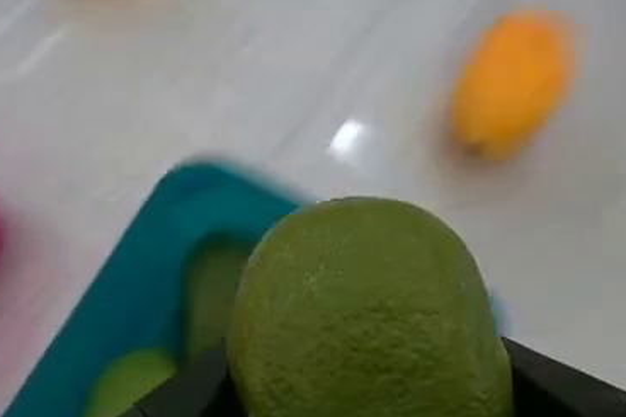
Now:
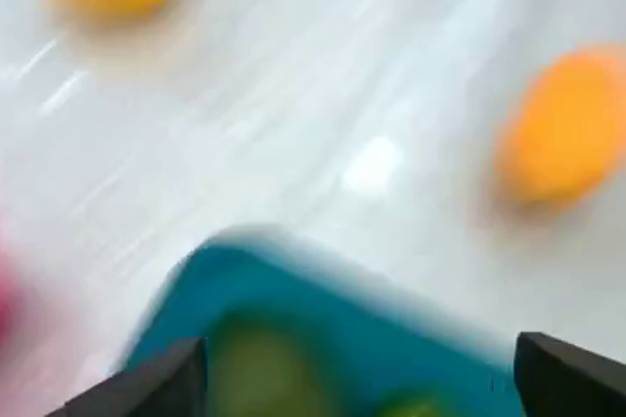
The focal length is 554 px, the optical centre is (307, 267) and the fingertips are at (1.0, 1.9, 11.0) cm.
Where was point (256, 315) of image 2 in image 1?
[226, 239]
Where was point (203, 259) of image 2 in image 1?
[175, 180]
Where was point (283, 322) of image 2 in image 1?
[248, 244]
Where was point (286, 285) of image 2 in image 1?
[250, 205]
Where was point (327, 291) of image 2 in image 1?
[286, 208]
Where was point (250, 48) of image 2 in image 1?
[226, 5]
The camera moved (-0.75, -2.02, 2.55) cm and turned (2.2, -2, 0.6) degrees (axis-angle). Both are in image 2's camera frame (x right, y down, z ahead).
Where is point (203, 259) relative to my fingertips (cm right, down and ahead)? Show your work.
Match in image 1: (175, 180)
Lens distortion: small
With the camera's turn undone = (175, 180) rotated by (-2.2, 2, -0.6) degrees = (195, 204)
Parallax in y = 204 - 259 = -55 px
Pixels from centre = 204 - 267 = -63 px
Depth = (focal length * move down - pixels from centre * move ahead) / parallax = (554 * (-2.02) - (-63) * 2.55) / (-55) = (-1119.08 - (-160.65)) / (-55) = -958.43 / (-55) = 17.4 cm
Right of the camera = (x - centre x) * depth / focal length = (203 - 307) * 17.4 / 554 = -3.3 cm
Down from the camera = (y - centre y) * depth / focal length = (259 - 267) * 17.4 / 554 = -0.3 cm
From the fingertips = (right, down, depth) - fingertips = (-3.3, -0.3, 17.4) - (1.0, 1.9, 11.0) = (-4.3, -2.2, 6.4) cm
Would closing now pinch that exact spot? no
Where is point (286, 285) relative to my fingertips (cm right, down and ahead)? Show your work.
Match in image 1: (250, 205)
Lens distortion: small
With the camera's turn undone = (250, 205) rotated by (-2.2, 2, -0.6) degrees = (269, 227)
Parallax in y = 227 - 285 = -58 px
Pixels from centre = 227 - 267 = -40 px
Depth = (focal length * move down - pixels from centre * move ahead) / parallax = (554 * (-2.02) - (-40) * 2.55) / (-58) = (-1119.08 - (-102)) / (-58) = -1017.08 / (-58) = 17.5 cm
Right of the camera = (x - centre x) * depth / focal length = (286 - 307) * 17.5 / 554 = -0.7 cm
Down from the camera = (y - centre y) * depth / focal length = (285 - 267) * 17.5 / 554 = 0.6 cm
From the fingertips = (right, down, depth) - fingertips = (-0.7, 0.6, 17.5) - (1.0, 1.9, 11.0) = (-1.7, -1.3, 6.5) cm
Would closing now pinch that exact spot? no
